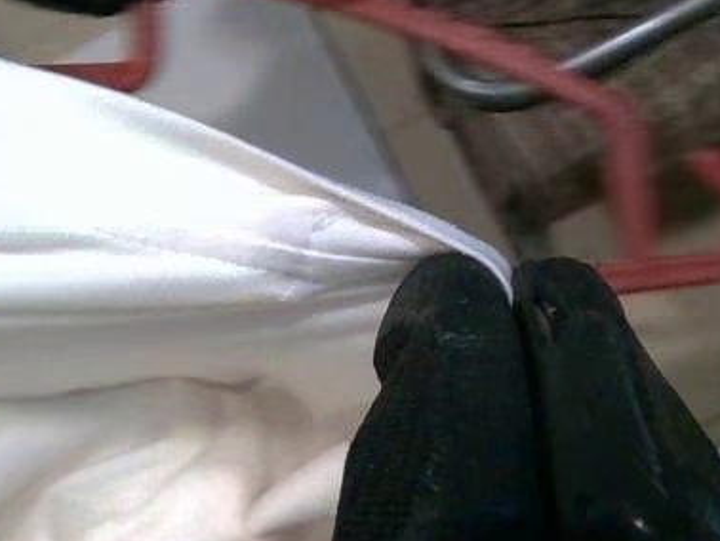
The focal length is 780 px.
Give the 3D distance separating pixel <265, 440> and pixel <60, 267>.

47 mm

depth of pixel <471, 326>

77 mm

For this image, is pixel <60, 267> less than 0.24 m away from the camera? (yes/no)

Yes

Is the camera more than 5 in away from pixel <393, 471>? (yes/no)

No

